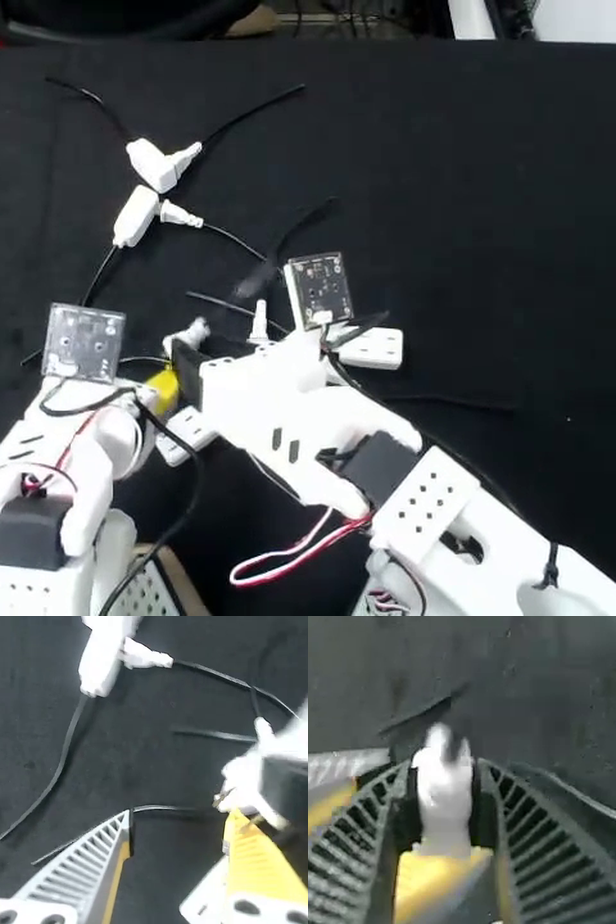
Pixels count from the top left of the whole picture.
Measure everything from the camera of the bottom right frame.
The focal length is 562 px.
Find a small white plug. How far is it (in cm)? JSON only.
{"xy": [445, 812], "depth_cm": 12.5}
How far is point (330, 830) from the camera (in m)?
0.106
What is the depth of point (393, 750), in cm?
29.8
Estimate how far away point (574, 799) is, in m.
0.228
